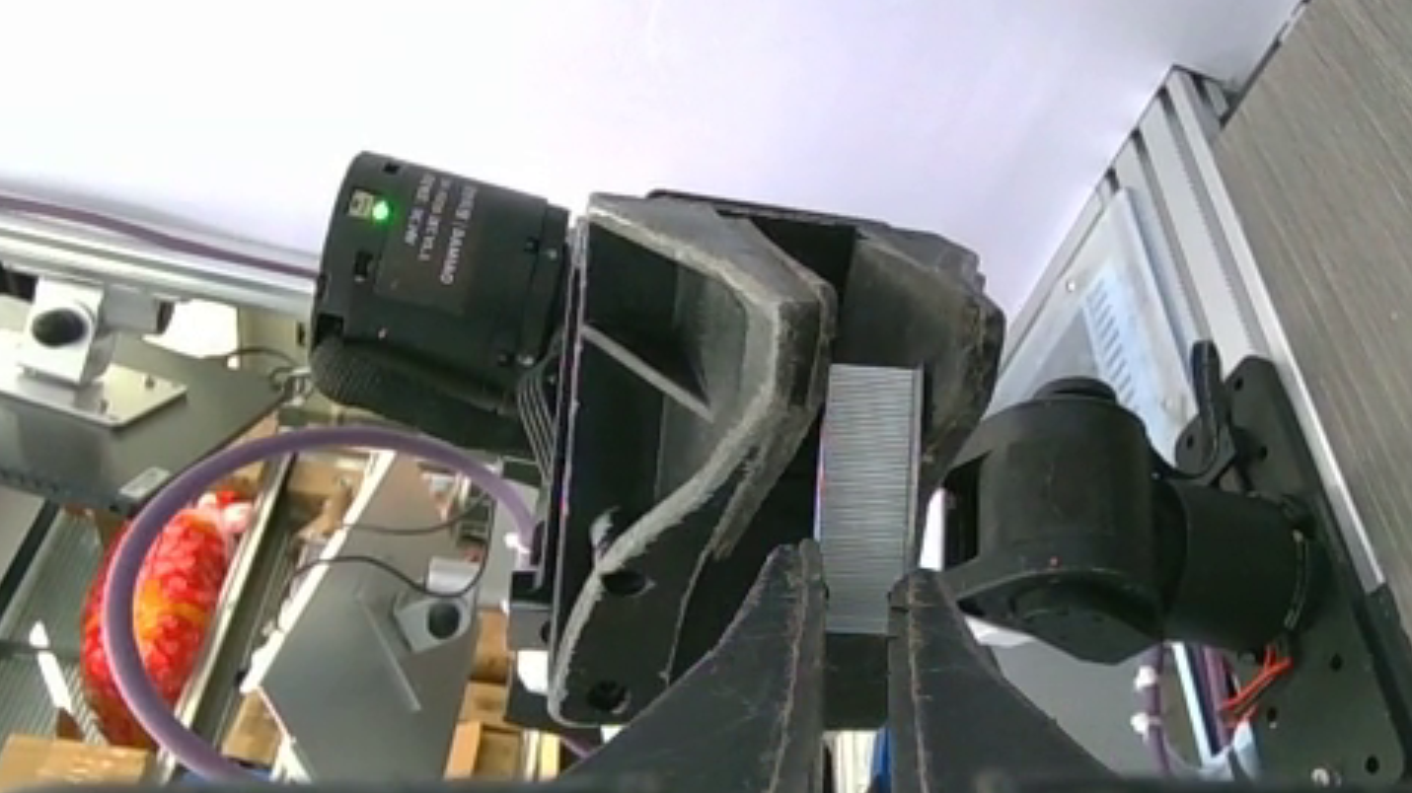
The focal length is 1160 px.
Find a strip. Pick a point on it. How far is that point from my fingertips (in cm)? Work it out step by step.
Where the fingertips would meet: pixel (862, 577), depth: about 14.9 cm
Strip: pixel (874, 492), depth: about 15.5 cm
Forward = object depth - fingertip depth = 15.5 - 14.9 = 0.6 cm
Right of the fingertips: about 0.2 cm
Down from the fingertips: about -1.1 cm
Distance = sqrt(forward^2 + right^2 + down^2) = sqrt(0.6^2 + 0.2^2 + (-1.1)^2) = 1.3 cm
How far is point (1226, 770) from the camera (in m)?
0.48
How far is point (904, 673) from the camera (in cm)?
10.3
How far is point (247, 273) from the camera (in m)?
0.68
